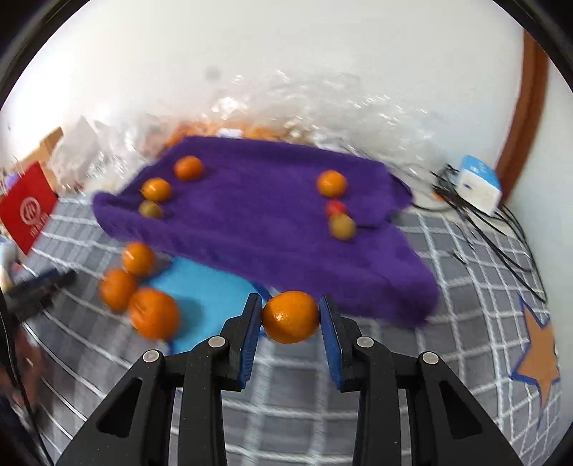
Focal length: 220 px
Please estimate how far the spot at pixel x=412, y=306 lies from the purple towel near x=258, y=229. 165 mm.
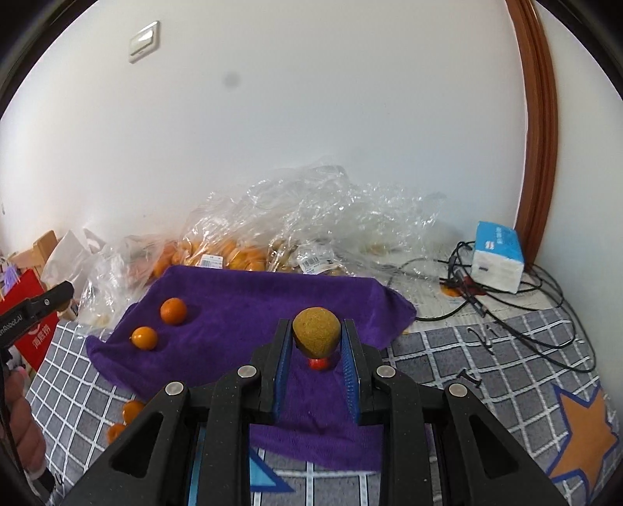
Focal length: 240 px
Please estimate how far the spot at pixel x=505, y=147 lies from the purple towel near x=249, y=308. 555 mm.
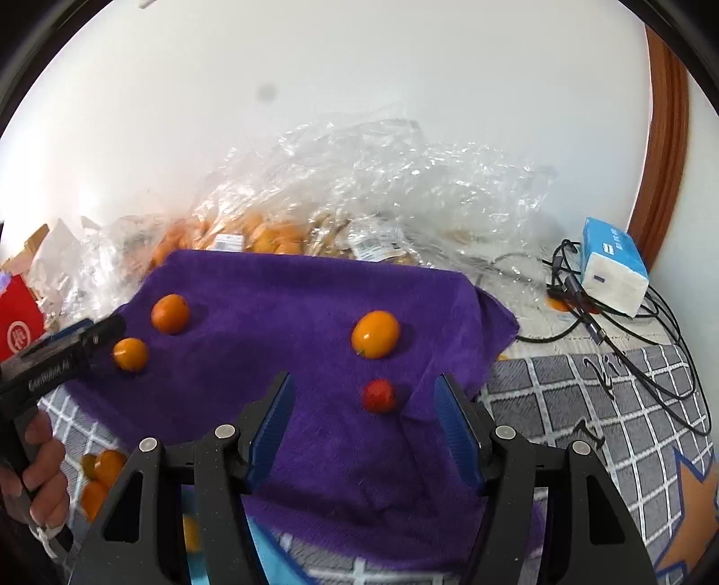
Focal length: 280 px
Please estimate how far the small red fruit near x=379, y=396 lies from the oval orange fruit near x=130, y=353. 219 mm.
